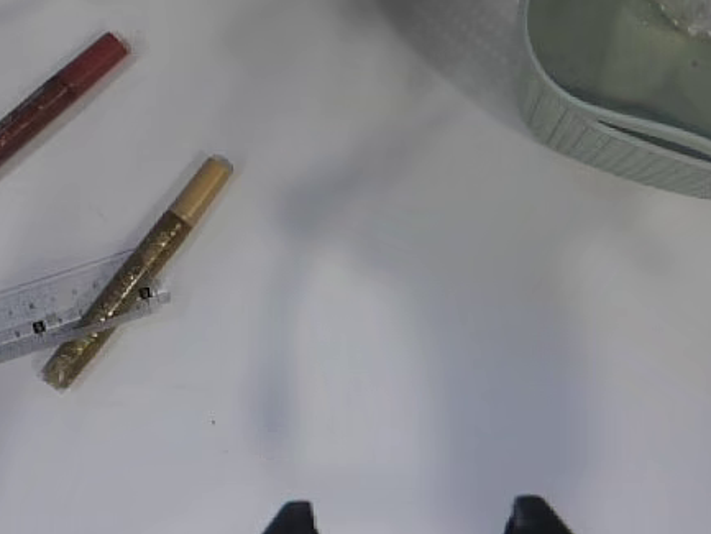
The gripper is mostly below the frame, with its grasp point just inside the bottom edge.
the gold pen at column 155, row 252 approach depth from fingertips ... 27 centimeters
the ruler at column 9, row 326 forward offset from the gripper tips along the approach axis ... 26 centimeters
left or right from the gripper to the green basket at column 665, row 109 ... right
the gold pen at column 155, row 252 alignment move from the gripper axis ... 11 centimeters left, 4 centimeters down
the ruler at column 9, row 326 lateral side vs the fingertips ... left
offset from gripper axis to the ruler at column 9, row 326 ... 18 centimeters left, 7 centimeters down
